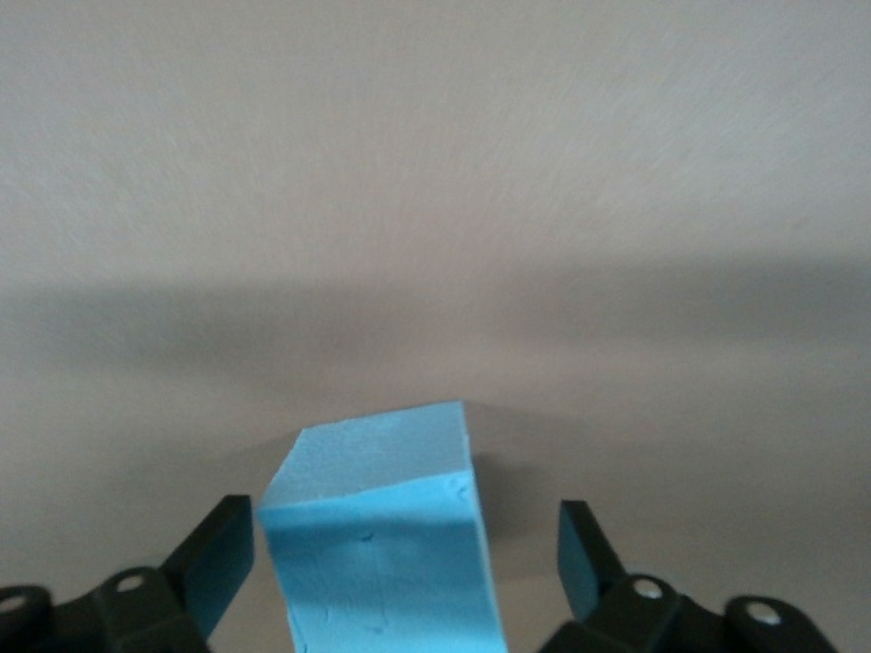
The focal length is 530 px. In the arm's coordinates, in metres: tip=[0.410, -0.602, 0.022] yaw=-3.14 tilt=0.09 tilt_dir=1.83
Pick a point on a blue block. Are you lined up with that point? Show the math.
Blue block: at (374, 543)
Where the gripper would land: (406, 531)
Gap right in the picture ~ -0.007 m
Gap up in the picture ~ 0.015 m (as if seen from straight overhead; perspective puts the point's pixel below the landing spot)
Picture right, in the arm's axes = (cos(yaw), sin(yaw)) = (cos(-3.14), sin(-3.14)) = (-1.000, -0.002)
Picture up, in the arm's axes = (-sin(yaw), cos(yaw)) = (0.002, -1.000)
Move = gap right * picture right + gap up * picture up = -0.007 * (-1.000, -0.002) + 0.015 * (0.002, -1.000) = (0.007, -0.015) m
New position = tip + move = (0.410, -0.602) + (0.007, -0.015) = (0.417, -0.617) m
Distance to move = sqrt(0.007**2 + (-0.015)**2) = 0.017 m
Lined up (within 0.02 m)? 0.017 < 0.02, so yes
